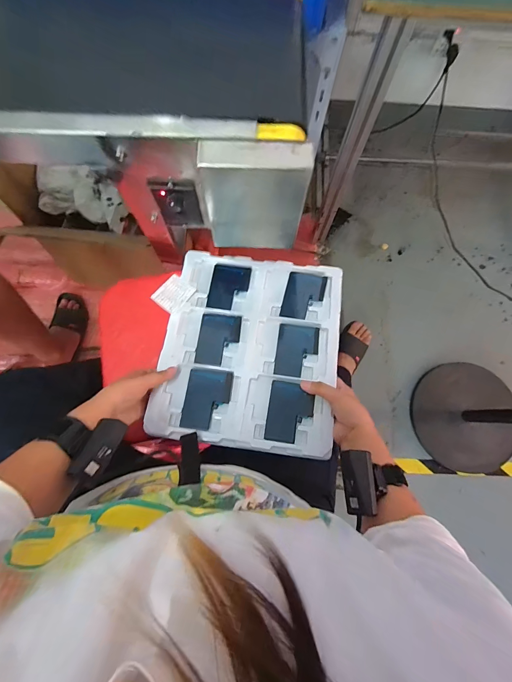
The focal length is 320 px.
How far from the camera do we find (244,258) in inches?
23.26

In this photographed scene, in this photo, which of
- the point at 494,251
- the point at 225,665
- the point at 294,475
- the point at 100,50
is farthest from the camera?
the point at 494,251

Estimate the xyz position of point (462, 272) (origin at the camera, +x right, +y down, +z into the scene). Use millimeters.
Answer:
(750, -249, 1173)

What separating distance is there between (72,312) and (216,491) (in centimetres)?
98.3

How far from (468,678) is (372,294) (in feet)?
3.55

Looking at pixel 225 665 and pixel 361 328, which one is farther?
pixel 361 328

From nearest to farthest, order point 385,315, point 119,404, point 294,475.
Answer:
point 119,404
point 294,475
point 385,315

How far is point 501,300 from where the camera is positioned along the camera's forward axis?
1164 millimetres

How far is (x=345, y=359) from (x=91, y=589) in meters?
0.91

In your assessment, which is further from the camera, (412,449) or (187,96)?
(412,449)

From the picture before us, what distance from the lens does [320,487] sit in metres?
0.56

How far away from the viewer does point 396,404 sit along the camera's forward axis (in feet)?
3.44

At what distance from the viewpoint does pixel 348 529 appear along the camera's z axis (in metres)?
0.26

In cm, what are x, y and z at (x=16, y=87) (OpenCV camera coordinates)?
(-45.6, -48.3, 61.4)

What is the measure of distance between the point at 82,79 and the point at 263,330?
674 millimetres

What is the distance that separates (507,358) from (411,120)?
925 millimetres

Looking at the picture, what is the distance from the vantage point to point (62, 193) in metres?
0.85

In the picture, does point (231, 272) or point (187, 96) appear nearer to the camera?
point (231, 272)

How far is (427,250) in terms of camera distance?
1196 millimetres

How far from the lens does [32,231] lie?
0.75 meters

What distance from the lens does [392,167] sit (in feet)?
4.04

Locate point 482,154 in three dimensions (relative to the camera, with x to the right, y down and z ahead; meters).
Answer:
(0.921, -0.759, 1.311)

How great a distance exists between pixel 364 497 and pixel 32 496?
0.34 m
